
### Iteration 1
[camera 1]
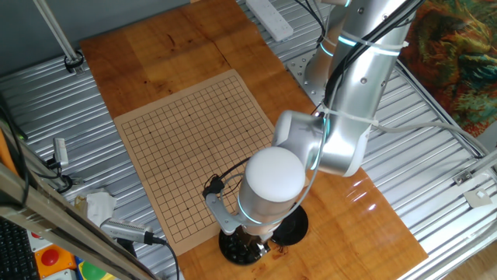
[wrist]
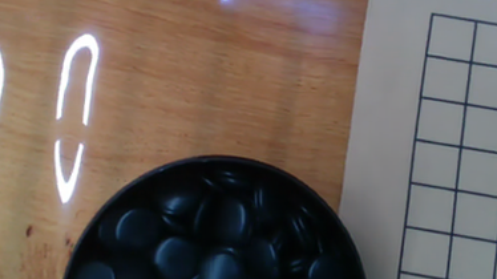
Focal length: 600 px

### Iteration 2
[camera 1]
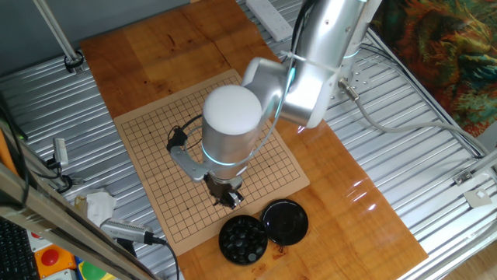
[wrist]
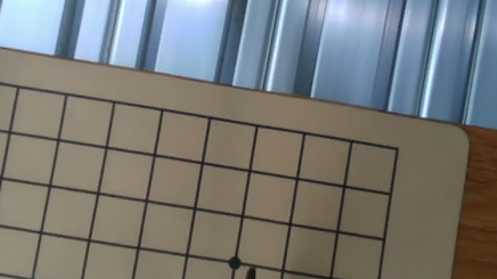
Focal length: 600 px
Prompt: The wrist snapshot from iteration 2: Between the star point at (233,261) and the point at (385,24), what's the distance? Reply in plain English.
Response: The direct distance between the star point at (233,261) and the point at (385,24) works out to 14.2 cm.

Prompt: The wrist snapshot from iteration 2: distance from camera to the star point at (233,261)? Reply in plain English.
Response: The image puts the star point at (233,261) at a depth of 29.3 cm.

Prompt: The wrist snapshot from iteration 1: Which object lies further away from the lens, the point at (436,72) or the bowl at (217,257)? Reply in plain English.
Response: Of the point at (436,72) and the bowl at (217,257), the one sitting further away is the point at (436,72).

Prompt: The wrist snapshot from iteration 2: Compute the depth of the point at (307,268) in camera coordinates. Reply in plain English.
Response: The image puts the point at (307,268) at a depth of 29.4 cm.

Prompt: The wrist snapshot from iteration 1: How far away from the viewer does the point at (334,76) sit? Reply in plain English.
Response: The estimated depth of the point at (334,76) from the camera is 31.2 cm.

